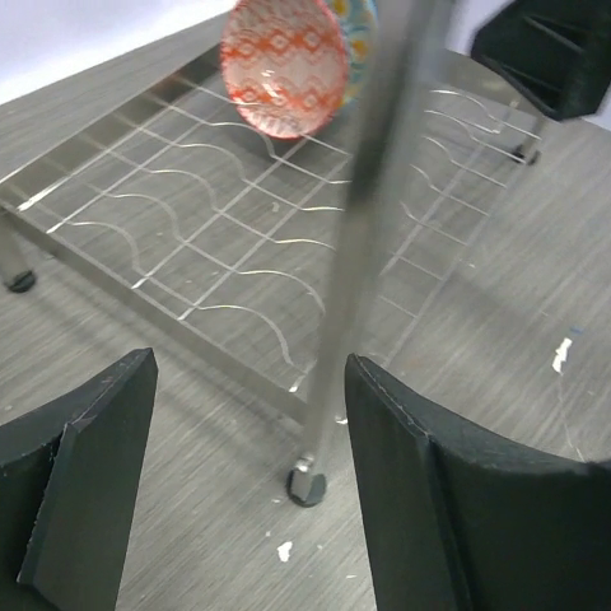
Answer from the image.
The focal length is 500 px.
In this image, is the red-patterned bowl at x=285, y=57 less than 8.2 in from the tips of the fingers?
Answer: No
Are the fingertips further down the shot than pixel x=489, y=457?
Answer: No
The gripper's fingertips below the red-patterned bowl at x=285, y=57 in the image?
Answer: Yes
